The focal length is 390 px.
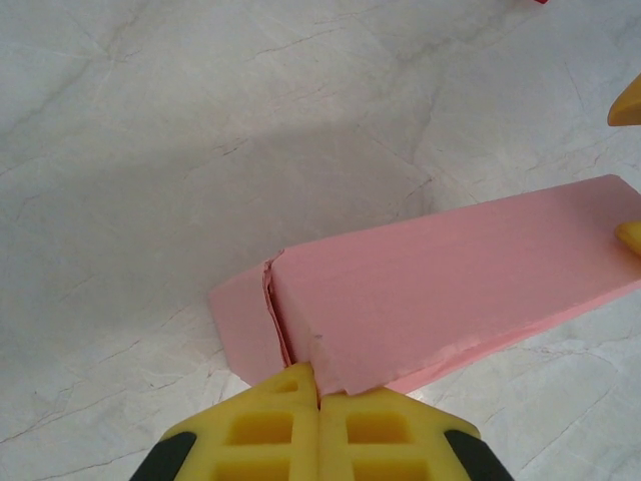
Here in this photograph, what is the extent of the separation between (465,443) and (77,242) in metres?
0.171

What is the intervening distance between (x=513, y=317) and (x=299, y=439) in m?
0.068

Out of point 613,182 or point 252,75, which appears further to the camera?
point 252,75

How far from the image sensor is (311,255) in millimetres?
101

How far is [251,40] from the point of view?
219mm

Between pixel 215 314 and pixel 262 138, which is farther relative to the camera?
pixel 262 138

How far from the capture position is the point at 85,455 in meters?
0.158

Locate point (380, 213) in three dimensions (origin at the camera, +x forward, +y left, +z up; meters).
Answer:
(0.232, -0.038, 0.016)

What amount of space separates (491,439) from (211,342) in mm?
178

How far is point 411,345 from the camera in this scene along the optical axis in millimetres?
89

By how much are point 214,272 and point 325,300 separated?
0.110 metres

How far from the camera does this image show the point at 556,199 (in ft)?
0.460

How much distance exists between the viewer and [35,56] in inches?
6.95

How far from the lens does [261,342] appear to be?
124 mm

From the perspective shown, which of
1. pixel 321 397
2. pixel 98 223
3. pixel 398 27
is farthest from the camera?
pixel 398 27

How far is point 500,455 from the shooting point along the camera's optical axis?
235 millimetres

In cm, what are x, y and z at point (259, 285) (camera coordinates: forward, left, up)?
(10.6, 1.5, -1.2)
